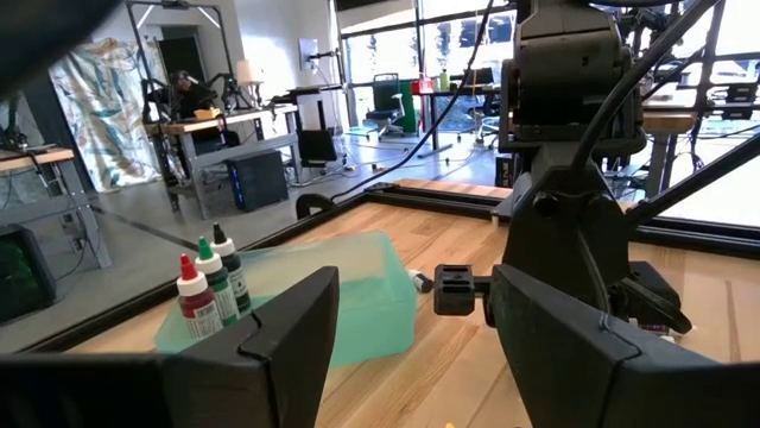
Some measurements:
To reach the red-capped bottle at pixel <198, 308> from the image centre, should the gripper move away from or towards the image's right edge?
Away from

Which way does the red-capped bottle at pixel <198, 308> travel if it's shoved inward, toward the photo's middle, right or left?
Right

